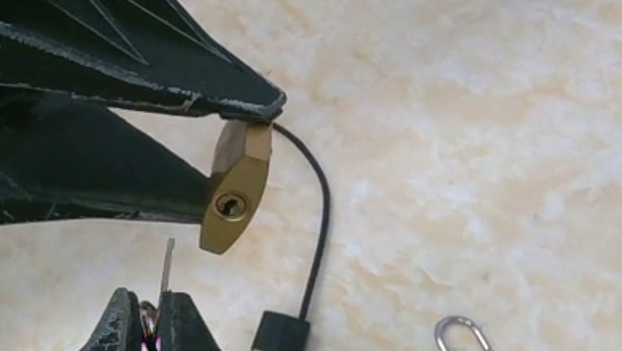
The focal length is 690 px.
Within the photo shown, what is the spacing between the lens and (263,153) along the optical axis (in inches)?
6.97

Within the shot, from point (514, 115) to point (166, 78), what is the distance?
45.9 cm

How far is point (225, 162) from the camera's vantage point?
0.595ft

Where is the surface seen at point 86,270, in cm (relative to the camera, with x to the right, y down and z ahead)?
(-17.6, 7.5, 51.8)

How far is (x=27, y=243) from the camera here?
0.536 m

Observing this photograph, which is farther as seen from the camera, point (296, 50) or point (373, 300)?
point (296, 50)

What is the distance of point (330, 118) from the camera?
0.598 m

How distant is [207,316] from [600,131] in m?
0.331

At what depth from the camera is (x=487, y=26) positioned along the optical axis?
2.138 feet

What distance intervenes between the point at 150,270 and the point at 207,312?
0.062 metres

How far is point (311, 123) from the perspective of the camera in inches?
23.47

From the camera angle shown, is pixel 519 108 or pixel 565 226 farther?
pixel 519 108

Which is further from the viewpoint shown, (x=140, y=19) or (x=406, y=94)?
(x=406, y=94)

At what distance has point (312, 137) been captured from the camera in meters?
0.584

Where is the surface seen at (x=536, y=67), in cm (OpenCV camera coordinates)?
(18.1, -8.8, 61.7)

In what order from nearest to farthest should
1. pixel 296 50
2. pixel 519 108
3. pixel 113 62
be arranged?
pixel 113 62, pixel 519 108, pixel 296 50

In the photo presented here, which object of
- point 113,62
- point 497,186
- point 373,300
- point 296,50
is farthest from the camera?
point 296,50

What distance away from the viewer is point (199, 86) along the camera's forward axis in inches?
6.93

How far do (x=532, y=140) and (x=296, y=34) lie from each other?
0.755 feet

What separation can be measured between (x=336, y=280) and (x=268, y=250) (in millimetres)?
57

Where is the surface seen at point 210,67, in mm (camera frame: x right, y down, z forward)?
(-27, -29, 185)

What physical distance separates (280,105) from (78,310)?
14.69 inches

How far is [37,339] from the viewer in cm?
48.4
